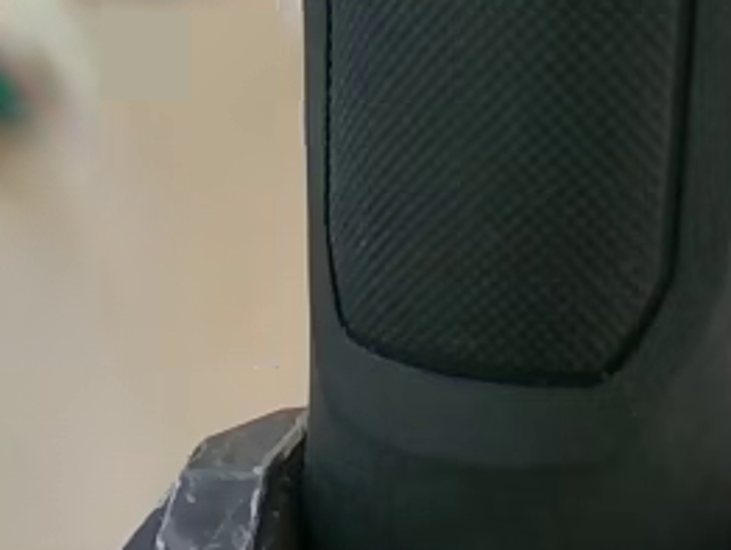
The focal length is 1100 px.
how far apart pixel x=698, y=540 and pixel x=277, y=478
In mm, please. Leave out the unit.
30
Could you estimate how far pixel x=704, y=23 is from the camera? In mm, please. Leave out the unit.
60
What's the camera depth reading for pixel x=595, y=531? In mm, please. Leave out the unit.
67
From where this photo was taken, how far away is pixel x=277, y=478? In mm, please. Leave out the unit.
78
